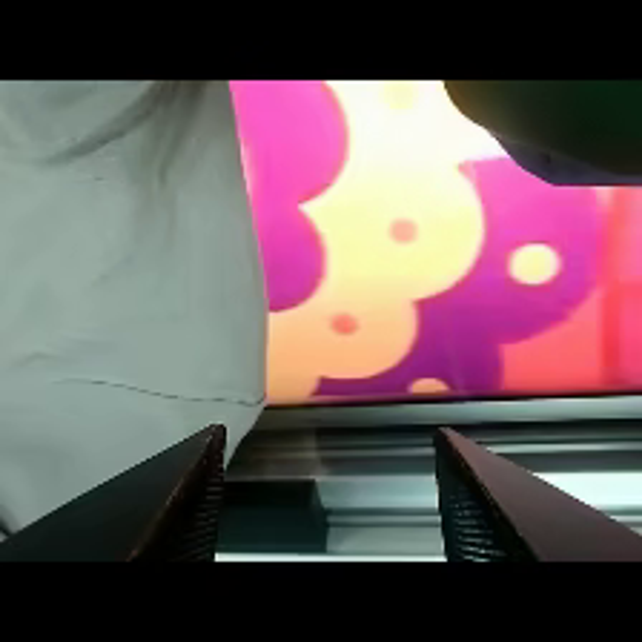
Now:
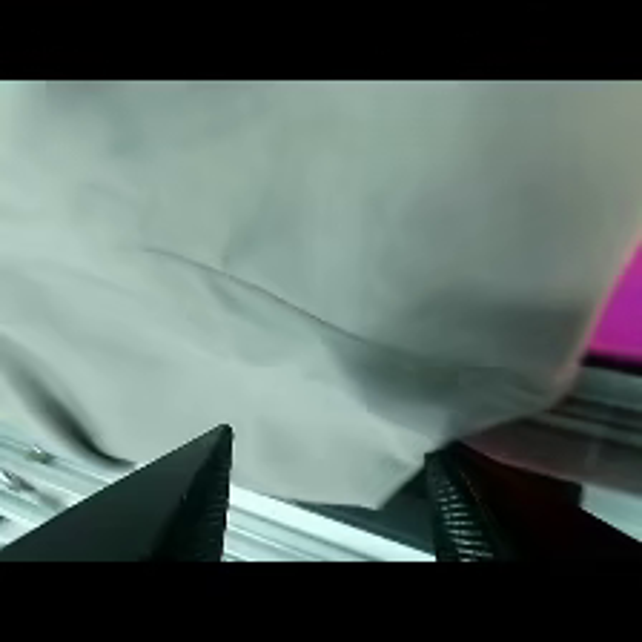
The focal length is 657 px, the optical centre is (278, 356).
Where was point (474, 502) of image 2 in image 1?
on the gripper
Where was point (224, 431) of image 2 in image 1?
on the gripper
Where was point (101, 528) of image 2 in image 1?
on the gripper
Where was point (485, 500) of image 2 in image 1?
on the gripper
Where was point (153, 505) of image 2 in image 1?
on the gripper
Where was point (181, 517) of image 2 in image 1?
on the gripper
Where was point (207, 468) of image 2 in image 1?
on the gripper
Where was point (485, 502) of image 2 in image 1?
on the gripper
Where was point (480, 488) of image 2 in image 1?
on the gripper
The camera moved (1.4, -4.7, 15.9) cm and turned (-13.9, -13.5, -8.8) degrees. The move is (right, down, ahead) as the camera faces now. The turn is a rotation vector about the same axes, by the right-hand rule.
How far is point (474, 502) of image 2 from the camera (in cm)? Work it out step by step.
Same point in image 1: it moves with the camera, so can't triangulate
Depth: about 13.0 cm
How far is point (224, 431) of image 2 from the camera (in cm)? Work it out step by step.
Same point in image 1: it moves with the camera, so can't triangulate
Depth: about 16.0 cm
